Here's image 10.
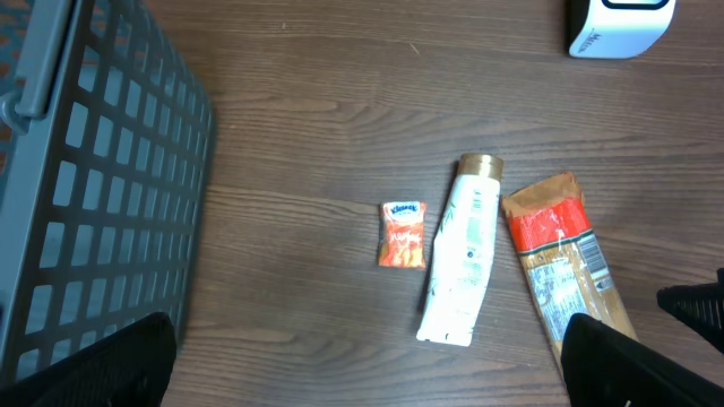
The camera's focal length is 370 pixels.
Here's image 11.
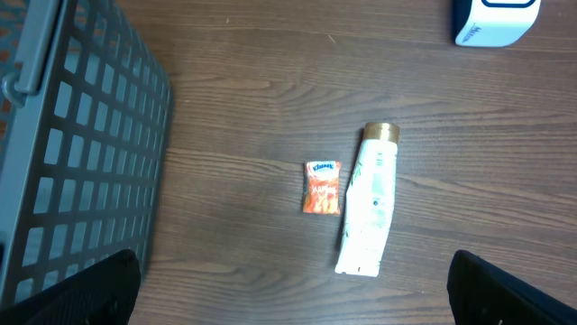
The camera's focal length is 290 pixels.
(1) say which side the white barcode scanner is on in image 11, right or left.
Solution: Right.
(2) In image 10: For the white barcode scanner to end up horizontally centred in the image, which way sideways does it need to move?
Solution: Left.
